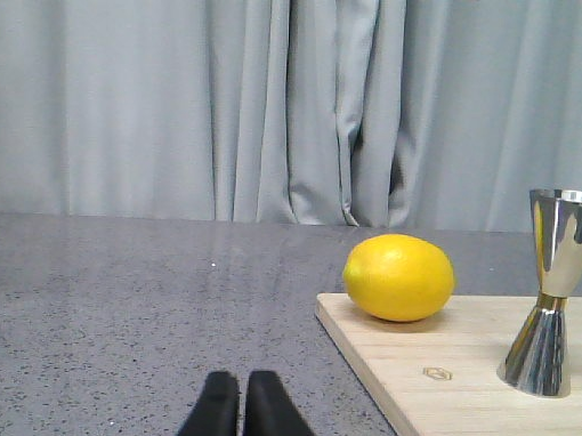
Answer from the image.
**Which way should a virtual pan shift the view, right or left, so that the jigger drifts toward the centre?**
Right.

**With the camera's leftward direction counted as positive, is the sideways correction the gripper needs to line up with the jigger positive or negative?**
Negative.

